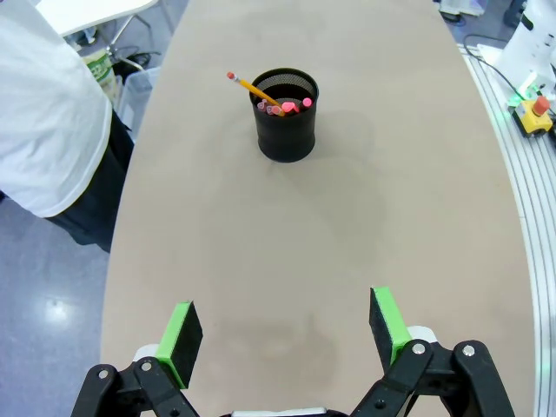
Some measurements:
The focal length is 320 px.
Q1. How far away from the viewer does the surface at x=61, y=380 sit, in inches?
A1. That's 45.8 inches.

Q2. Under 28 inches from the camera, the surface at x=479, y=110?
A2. Yes

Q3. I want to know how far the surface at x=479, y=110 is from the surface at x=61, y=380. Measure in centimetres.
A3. approx 191.0 centimetres

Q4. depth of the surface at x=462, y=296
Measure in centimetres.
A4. Roughly 35.1 centimetres.

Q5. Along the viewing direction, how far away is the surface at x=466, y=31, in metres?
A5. I'd say 1.768 metres.

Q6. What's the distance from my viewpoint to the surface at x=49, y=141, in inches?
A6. Close to 17.8 inches.

